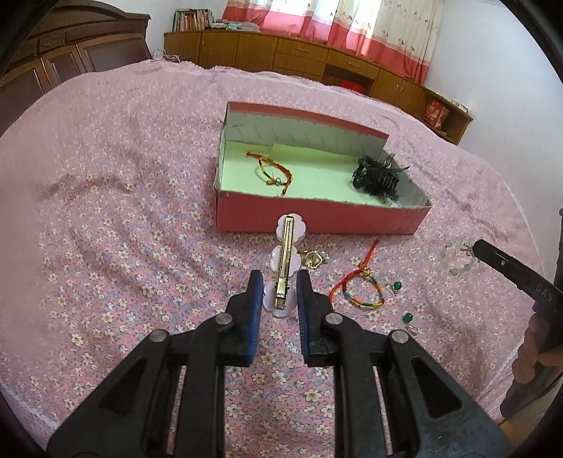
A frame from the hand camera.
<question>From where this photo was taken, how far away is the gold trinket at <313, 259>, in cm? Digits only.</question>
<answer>21.3</answer>
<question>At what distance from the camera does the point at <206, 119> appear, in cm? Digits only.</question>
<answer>35.6</answer>
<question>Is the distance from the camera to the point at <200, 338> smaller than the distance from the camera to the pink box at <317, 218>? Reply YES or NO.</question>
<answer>YES.</answer>
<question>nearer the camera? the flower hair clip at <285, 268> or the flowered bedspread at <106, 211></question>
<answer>flower hair clip</answer>
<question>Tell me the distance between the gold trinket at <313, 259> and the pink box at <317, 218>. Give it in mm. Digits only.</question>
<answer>41</answer>
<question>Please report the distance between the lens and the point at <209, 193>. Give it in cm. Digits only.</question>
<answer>23.4</answer>
